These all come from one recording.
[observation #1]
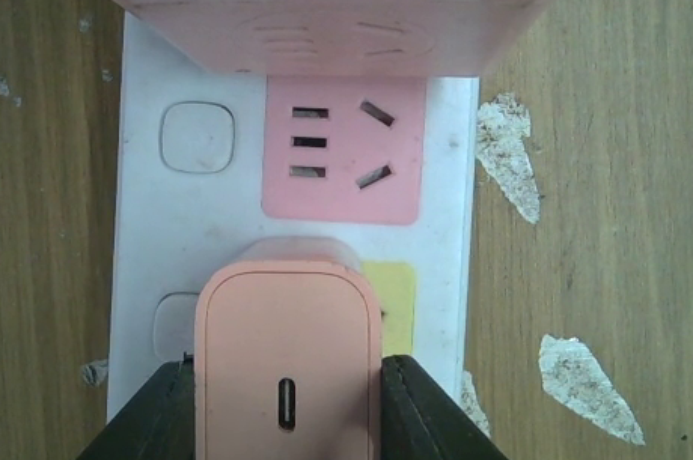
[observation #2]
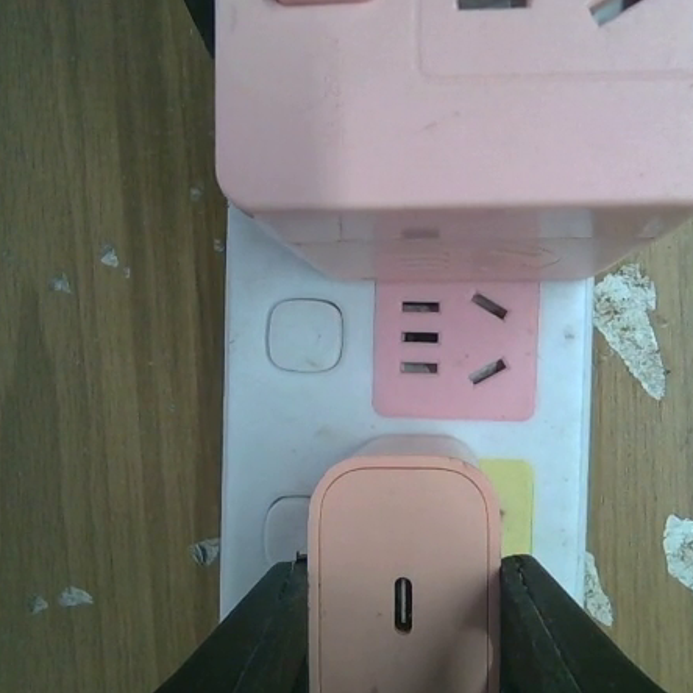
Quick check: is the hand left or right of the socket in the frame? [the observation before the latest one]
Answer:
right
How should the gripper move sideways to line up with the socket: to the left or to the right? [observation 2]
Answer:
right
